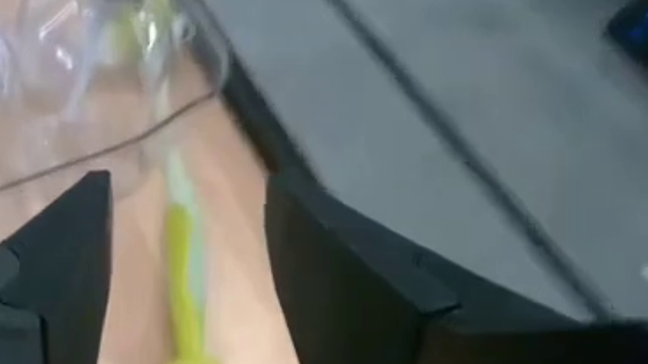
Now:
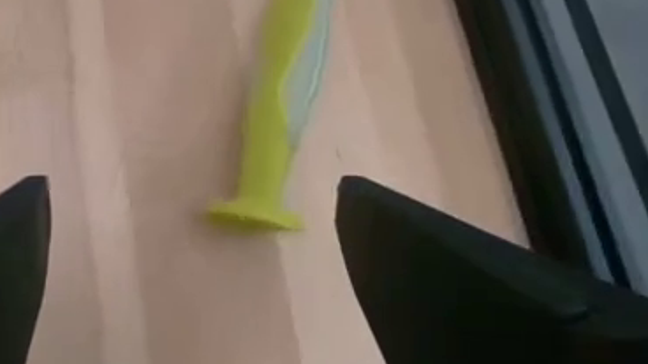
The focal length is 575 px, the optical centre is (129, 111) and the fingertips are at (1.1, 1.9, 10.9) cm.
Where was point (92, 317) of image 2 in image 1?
out of view
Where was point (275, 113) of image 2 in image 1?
[186, 305]
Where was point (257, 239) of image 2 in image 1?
out of view
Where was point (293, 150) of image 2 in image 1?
[203, 318]
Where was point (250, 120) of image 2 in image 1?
[174, 310]
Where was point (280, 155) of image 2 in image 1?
[196, 327]
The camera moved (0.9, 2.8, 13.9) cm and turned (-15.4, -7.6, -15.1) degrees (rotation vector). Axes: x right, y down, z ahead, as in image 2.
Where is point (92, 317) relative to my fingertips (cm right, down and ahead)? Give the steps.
In image 1: out of view, so can't triangulate
Depth ≈ 17.5 cm
Right of the camera = (x - centre x) · depth / focal length = (92 - 129) · 17.5 / 575 = -1.1 cm
Down from the camera = (y - centre y) · depth / focal length = (317 - 111) · 17.5 / 575 = 6.3 cm
From the fingertips = (right, down, depth) - fingertips = (-1.1, 6.3, 17.5) - (1.1, 1.9, 10.9) = (-2.2, 4.4, 6.6) cm
Would the fingertips close on that exact spot? no
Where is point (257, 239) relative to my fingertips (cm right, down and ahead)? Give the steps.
In image 1: out of view, so can't triangulate
Depth ≈ 19.6 cm
Right of the camera = (x - centre x) · depth / focal length = (257 - 129) · 19.6 / 575 = 4.4 cm
Down from the camera = (y - centre y) · depth / focal length = (239 - 111) · 19.6 / 575 = 4.4 cm
From the fingertips = (right, down, depth) - fingertips = (4.4, 4.4, 19.6) - (1.1, 1.9, 10.9) = (3.3, 2.5, 8.7) cm
Would the fingertips close on that exact spot? no
